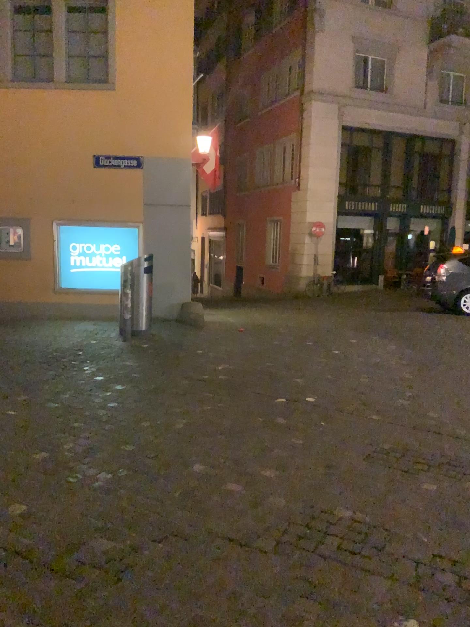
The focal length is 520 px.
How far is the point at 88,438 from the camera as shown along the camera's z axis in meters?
3.85

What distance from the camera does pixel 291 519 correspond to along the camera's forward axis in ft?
9.10

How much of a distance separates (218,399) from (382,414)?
147cm

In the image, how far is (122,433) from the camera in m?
3.96

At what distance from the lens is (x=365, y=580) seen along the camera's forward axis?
2287 millimetres

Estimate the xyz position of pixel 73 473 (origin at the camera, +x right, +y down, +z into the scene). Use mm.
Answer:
(-1017, 1051, 3293)

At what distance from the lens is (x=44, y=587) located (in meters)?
2.23

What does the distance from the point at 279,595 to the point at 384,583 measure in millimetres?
473

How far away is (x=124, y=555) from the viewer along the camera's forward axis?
2.46 m

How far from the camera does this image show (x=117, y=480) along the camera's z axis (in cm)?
321

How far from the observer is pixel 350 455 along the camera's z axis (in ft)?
11.8

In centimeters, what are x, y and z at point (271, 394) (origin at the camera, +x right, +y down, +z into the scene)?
(36, 84, 497)

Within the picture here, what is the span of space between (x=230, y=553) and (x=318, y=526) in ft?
1.68

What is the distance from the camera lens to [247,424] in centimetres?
421

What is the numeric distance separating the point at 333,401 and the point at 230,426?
1.11 metres

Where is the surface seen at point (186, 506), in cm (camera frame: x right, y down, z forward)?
(-27, 111, 290)
